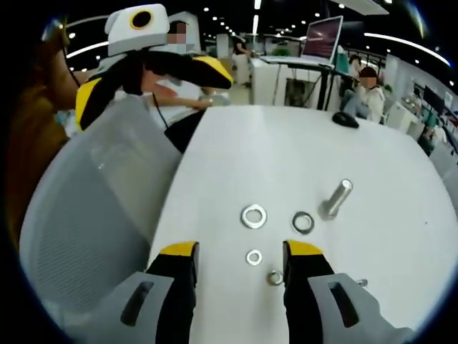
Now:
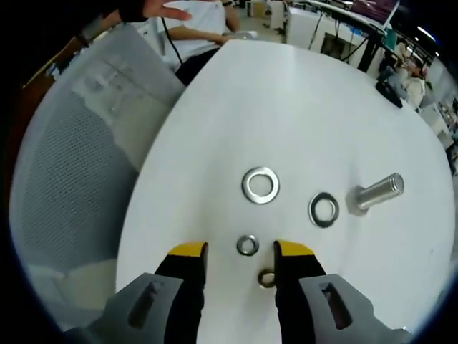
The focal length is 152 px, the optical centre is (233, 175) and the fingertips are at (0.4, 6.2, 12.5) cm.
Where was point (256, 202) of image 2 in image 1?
[253, 228]
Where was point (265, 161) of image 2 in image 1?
[254, 200]
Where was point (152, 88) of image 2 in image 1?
[151, 153]
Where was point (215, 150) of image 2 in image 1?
[216, 199]
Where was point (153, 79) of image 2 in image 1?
[151, 145]
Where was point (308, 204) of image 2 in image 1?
[290, 221]
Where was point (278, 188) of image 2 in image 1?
[266, 216]
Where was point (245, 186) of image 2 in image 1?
[243, 219]
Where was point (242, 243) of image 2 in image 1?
[248, 256]
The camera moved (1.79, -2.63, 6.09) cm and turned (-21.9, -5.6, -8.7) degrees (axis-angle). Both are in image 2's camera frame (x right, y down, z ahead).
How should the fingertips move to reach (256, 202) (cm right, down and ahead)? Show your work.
Match in image 1: (253, 228)
Lens distortion: too large to triangulate
Estimated depth ≈ 13.5 cm
Right of the camera = (x - centre x) · depth / focal length = (256 - 233) · 13.5 / 152 = 2.0 cm
Down from the camera = (y - centre y) · depth / focal length = (202 - 175) · 13.5 / 152 = 2.4 cm
From the fingertips = (right, down, depth) - fingertips = (2.0, 2.4, 13.5) - (0.4, 6.2, 12.5) = (1.6, -3.8, 1.0) cm
Would the fingertips close on that exact spot? no
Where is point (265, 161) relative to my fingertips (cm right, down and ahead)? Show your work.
Match in image 1: (254, 200)
Lens distortion: too large to triangulate
Estimated depth ≈ 14.9 cm
Right of the camera = (x - centre x) · depth / focal length = (265 - 233) · 14.9 / 152 = 3.1 cm
Down from the camera = (y - centre y) · depth / focal length = (161 - 175) · 14.9 / 152 = -1.4 cm
From the fingertips = (right, down, depth) - fingertips = (3.1, -1.4, 14.9) - (0.4, 6.2, 12.5) = (2.7, -7.6, 2.4) cm
Would the fingertips close on that exact spot? no
